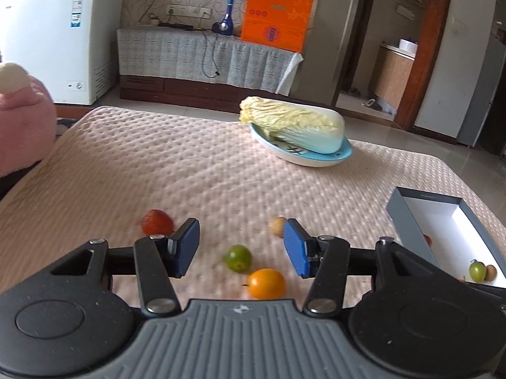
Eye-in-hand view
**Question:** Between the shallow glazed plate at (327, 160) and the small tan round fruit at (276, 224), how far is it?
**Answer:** 18.2 centimetres

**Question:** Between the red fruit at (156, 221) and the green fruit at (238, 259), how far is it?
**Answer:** 8.8 centimetres

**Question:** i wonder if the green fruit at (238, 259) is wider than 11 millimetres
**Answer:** Yep

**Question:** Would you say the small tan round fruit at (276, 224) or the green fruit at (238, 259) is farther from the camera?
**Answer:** The small tan round fruit

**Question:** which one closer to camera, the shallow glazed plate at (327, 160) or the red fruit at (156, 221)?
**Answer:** The red fruit

